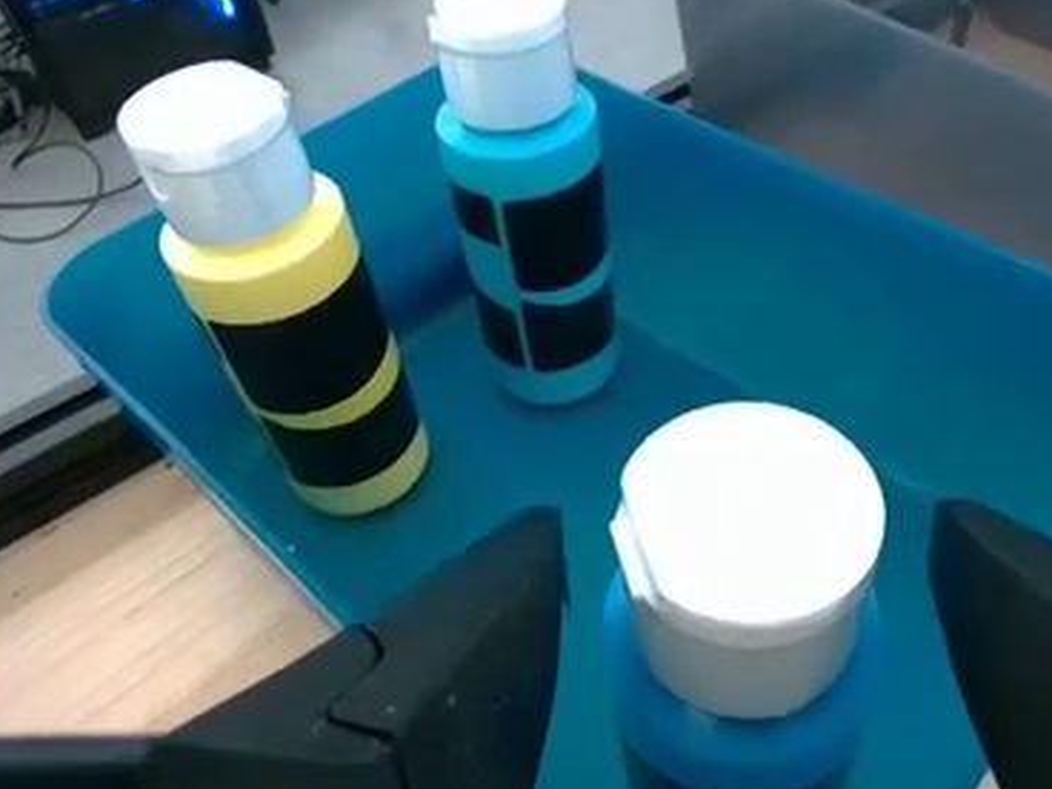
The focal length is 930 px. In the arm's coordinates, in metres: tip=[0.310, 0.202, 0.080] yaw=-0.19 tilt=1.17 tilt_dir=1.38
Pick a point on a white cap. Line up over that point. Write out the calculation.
White cap: pixel (741, 587)
Spot straight below the gripper: (742, 530)
Offset right in the image ≈ -0.002 m
Offset up in the image ≈ -0.019 m
Image right, in the arm's axes = (cos(yaw), sin(yaw)) = (cos(-0.19), sin(-0.19)) = (0.982, -0.189)
Image up, in the arm's axes = (-sin(yaw), cos(yaw)) = (0.189, 0.982)
Move = offset right × image right + offset up × image up = -0.002 × (0.982, -0.189) + (-0.019) × (0.189, 0.982) = (-0.006, -0.018) m
Target = tip + move = (0.310, 0.202) + (-0.006, -0.018) = (0.304, 0.184) m
Length of the move = √((-0.006)² + (-0.018)²) = 0.019 m
Lined up already (within 0.02 m)? 0.019 < 0.02, so yes
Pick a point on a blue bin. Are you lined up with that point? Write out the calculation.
Blue bin: pixel (993, 390)
Spot straight below the gripper: (742, 530)
Offset right in the image ≈ 0.057 m
Offset up in the image ≈ 0.066 m
Image right, in the arm's axes = (cos(yaw), sin(yaw)) = (cos(-0.19), sin(-0.19)) = (0.982, -0.189)
Image up, in the arm's axes = (-sin(yaw), cos(yaw)) = (0.189, 0.982)
Move = offset right × image right + offset up × image up = 0.057 × (0.982, -0.189) + 0.066 × (0.189, 0.982) = (0.068, 0.054) m
Target = tip + move = (0.310, 0.202) + (0.068, 0.054) = (0.378, 0.256) m
Length of the move = √(0.068² + 0.054²) = 0.087 m
Lined up (within 0.02 m)? 0.087 ≥ 0.02, so no
